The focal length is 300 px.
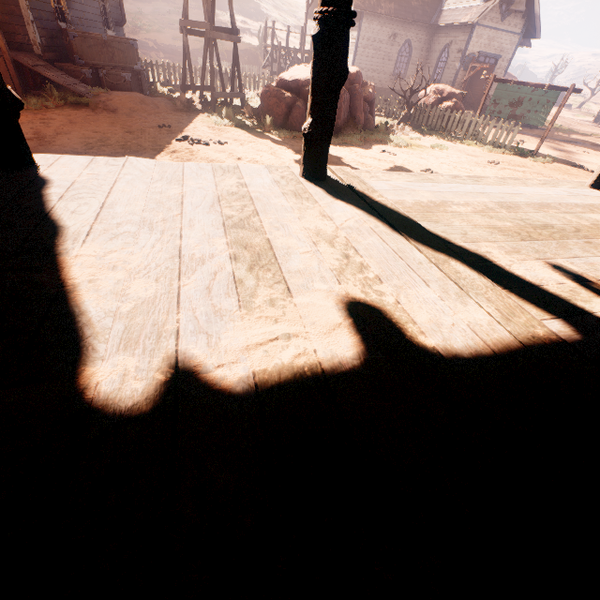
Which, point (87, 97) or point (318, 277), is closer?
point (318, 277)

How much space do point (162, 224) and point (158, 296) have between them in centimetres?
74

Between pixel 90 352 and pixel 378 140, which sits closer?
pixel 90 352

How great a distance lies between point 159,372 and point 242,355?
0.95 feet

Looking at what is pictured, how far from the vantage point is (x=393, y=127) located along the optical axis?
38.4ft

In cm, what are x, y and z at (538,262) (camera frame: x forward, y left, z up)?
(213, -169, 27)

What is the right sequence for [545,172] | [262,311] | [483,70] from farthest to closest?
[483,70] → [545,172] → [262,311]

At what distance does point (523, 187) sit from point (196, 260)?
13.8 feet

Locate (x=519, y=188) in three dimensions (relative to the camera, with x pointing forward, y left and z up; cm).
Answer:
(373, -273, 138)

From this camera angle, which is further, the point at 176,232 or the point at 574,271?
the point at 574,271

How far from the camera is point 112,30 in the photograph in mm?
13773

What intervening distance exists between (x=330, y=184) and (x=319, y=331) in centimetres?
208

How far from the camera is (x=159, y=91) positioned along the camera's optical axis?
13.5 meters

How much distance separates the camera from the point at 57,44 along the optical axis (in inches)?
397

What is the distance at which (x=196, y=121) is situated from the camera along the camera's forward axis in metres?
9.41

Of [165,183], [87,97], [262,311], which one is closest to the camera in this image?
[262,311]

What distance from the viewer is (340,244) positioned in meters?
1.96

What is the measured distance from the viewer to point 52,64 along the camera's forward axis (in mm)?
10023

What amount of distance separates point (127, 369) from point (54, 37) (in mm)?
14688

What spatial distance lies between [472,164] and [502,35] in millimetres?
18613

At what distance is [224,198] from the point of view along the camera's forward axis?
2318 mm

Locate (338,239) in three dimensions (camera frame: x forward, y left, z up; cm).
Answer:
(201, -26, 40)

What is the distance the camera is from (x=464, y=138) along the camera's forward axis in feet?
42.0
